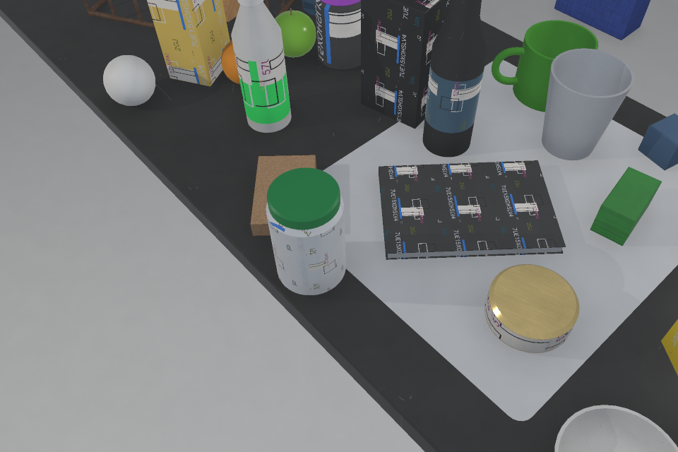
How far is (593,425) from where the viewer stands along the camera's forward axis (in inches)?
20.87

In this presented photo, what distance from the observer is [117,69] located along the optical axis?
2.587 ft

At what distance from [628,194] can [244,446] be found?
3.179ft

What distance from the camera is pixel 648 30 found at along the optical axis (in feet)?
7.254

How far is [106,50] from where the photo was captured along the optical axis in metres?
0.924

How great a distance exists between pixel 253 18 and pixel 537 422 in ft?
1.669

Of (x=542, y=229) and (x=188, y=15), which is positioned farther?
(x=188, y=15)

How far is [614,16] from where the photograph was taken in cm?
214.4

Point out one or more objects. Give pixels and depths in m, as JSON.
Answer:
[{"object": "jar", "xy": [307, 230], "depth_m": 0.554}, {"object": "mug", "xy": [537, 64], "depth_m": 0.763}]

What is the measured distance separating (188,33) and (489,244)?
1.548 ft

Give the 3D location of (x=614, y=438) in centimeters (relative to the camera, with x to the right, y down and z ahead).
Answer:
(23.8, 18.3, 52.9)

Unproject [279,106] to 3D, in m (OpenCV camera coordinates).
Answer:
(-0.075, -0.151, 0.771)

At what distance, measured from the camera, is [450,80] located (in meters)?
0.670

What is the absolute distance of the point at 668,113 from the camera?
192.8 centimetres

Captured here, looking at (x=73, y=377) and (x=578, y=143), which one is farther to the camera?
(x=73, y=377)

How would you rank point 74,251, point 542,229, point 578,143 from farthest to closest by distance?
point 74,251 > point 578,143 > point 542,229

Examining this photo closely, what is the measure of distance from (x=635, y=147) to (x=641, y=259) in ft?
0.577

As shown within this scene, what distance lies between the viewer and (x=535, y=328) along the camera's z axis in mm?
564
